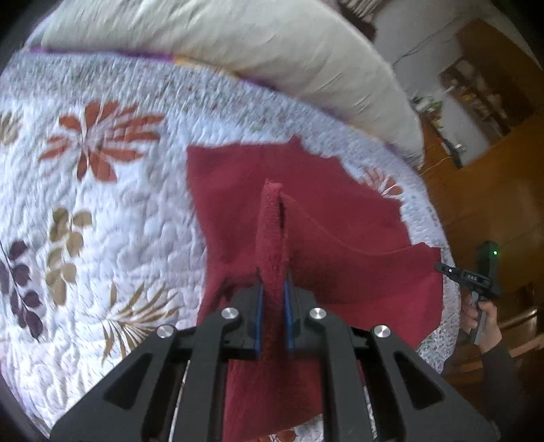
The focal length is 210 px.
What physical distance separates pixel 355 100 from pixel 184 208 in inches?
22.54

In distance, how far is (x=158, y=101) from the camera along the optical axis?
257 mm

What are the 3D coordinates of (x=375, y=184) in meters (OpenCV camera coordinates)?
(0.272, -0.105, 0.502)

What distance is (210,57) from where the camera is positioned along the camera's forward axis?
336mm

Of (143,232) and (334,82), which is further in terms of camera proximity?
(334,82)

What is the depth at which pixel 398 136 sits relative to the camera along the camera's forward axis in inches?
26.63

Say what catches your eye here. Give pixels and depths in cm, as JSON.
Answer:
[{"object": "dark red knitted garment", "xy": [326, 211], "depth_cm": 33.4}, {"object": "cream pillow", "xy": [258, 51], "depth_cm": 34.0}, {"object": "white quilt", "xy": [112, 218], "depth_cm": 15.8}]

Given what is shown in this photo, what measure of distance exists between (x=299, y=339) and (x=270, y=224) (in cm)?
9.1

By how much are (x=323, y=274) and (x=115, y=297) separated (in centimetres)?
18.4

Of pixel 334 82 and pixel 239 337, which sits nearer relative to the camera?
pixel 239 337

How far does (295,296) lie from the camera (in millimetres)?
96

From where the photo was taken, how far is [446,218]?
133.0 centimetres

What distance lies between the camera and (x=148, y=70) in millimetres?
264

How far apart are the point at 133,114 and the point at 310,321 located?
0.33 metres

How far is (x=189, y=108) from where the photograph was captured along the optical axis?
0.940 ft

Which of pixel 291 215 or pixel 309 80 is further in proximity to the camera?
pixel 309 80

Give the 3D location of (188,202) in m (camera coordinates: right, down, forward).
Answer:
(-0.097, -0.025, 0.224)

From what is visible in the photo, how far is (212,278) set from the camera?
0.625ft
